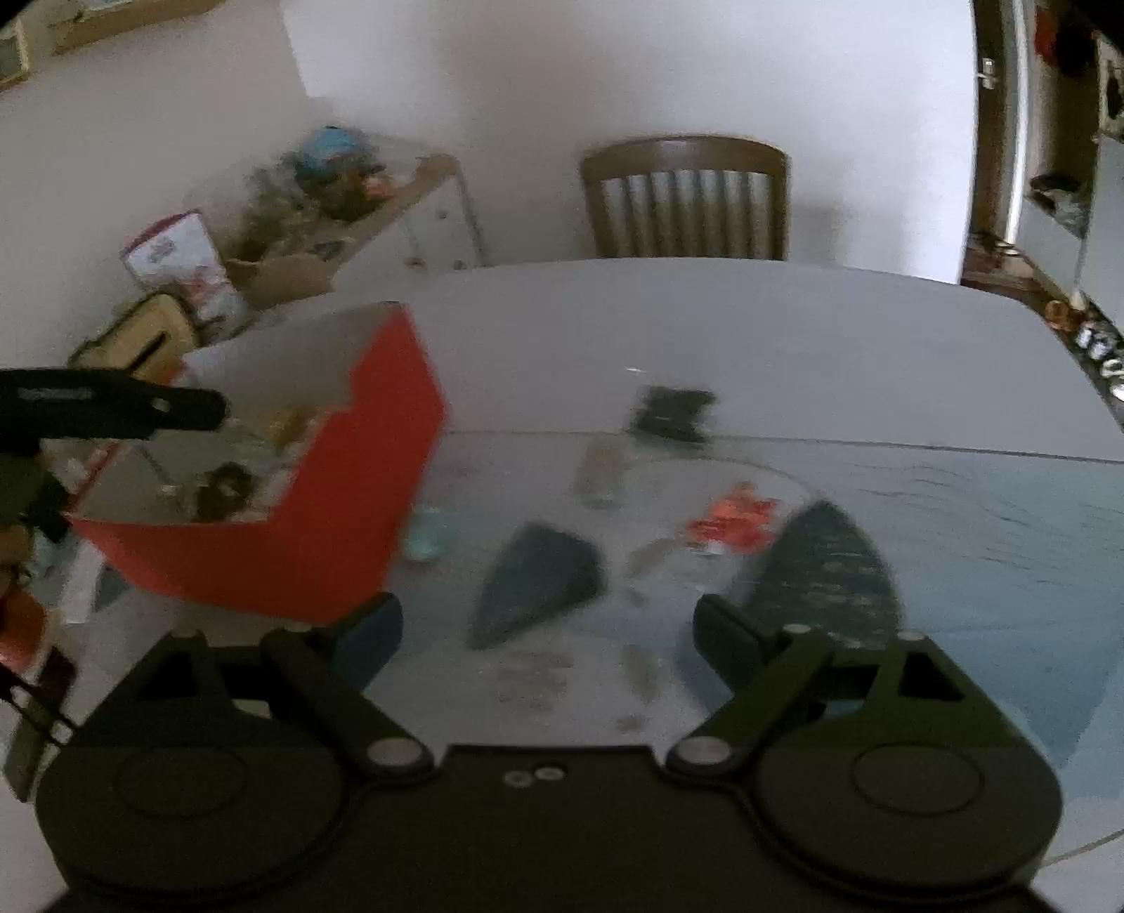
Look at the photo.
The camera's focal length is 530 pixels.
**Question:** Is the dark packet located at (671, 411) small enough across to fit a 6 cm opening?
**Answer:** Yes

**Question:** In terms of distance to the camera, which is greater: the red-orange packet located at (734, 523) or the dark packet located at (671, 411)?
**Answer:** The dark packet is further away.

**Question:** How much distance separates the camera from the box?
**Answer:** I'd say 27.6 cm.

